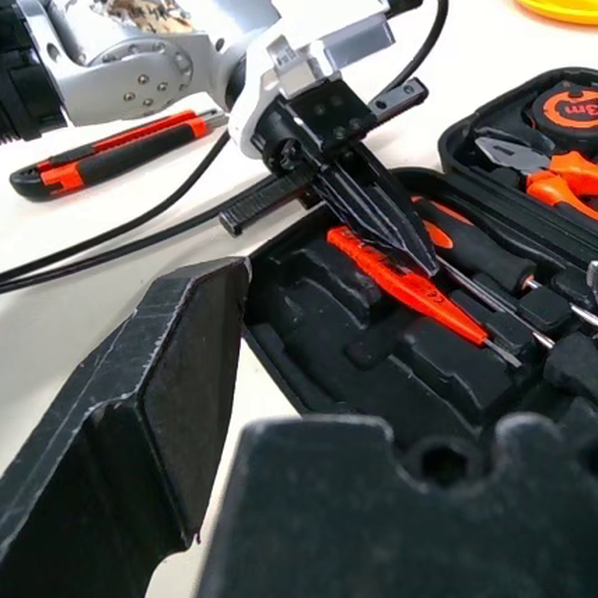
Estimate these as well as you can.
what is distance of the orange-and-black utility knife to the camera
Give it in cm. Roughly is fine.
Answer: 38 centimeters
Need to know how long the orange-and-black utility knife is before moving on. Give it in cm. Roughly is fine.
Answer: 15 centimeters
